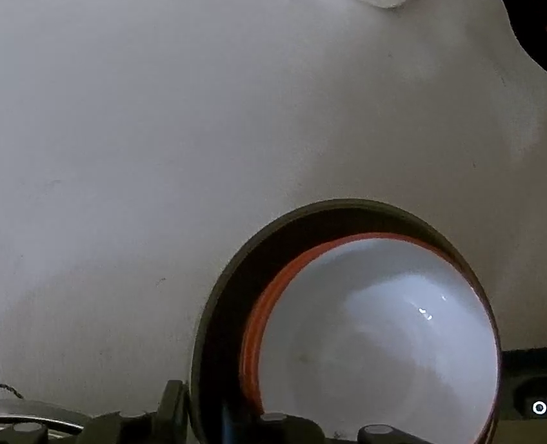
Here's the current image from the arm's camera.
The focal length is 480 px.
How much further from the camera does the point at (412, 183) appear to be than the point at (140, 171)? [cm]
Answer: Approx. 4.8 cm
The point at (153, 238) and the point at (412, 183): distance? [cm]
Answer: Approx. 14.3 cm
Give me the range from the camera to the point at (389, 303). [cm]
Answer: Approx. 16.8 cm
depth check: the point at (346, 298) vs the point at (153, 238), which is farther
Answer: The point at (153, 238)
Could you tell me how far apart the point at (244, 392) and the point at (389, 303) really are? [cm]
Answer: Approx. 6.2 cm
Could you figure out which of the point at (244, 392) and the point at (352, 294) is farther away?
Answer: The point at (352, 294)
